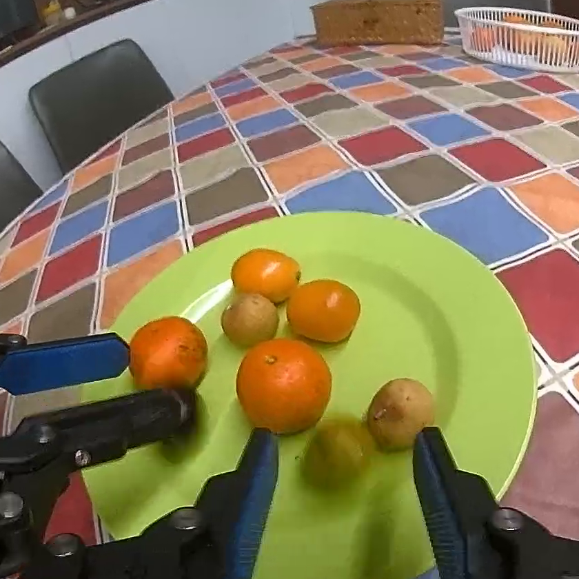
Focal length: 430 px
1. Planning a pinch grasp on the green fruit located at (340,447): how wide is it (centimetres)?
2 centimetres
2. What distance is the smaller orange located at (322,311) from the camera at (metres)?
0.20 metres
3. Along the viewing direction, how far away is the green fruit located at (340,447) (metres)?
0.15 metres
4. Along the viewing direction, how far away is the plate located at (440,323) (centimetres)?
20 centimetres
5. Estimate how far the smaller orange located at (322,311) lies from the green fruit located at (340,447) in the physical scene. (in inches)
3 inches
